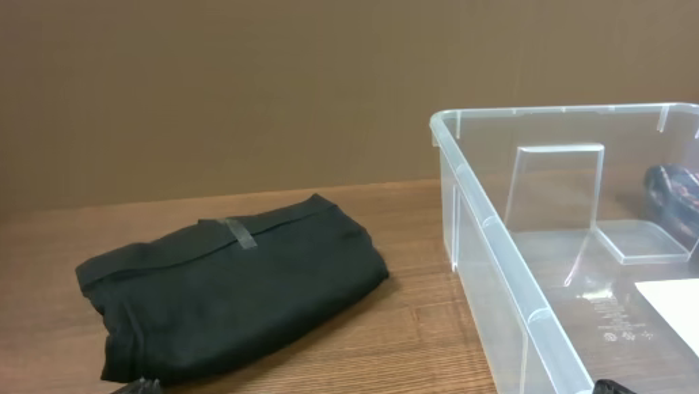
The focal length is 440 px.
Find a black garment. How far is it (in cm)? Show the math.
Location: (206, 299)
Endpoints: (109, 330), (370, 243)
Span in the image = √((370 - 109)² + (330 - 243)²) = 275 px
Actual span ≈ 22.2 cm
Distance from the camera = focal length · actual span / span in the image = 440 · 22.2 / 275 = 35.5 cm
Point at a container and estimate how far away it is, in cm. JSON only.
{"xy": [599, 192], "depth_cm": 48.3}
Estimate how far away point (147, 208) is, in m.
0.583
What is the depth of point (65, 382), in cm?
32.9
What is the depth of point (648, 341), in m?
0.342
